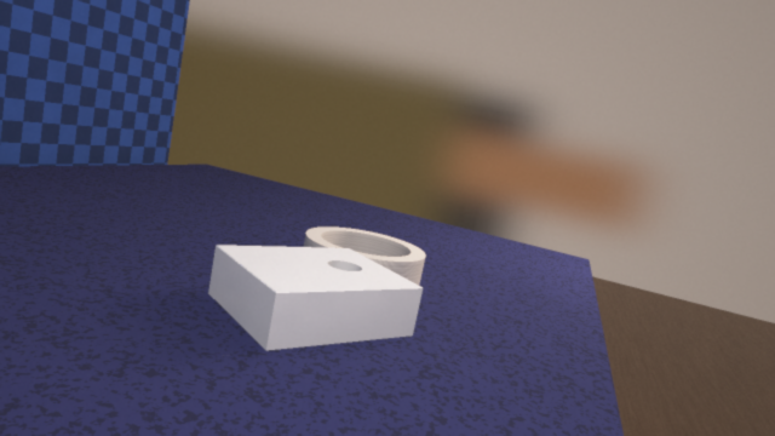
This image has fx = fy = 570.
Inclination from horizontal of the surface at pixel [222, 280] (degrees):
90
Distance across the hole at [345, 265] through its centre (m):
0.022
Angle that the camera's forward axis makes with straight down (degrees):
81
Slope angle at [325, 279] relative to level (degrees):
0
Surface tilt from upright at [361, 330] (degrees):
0
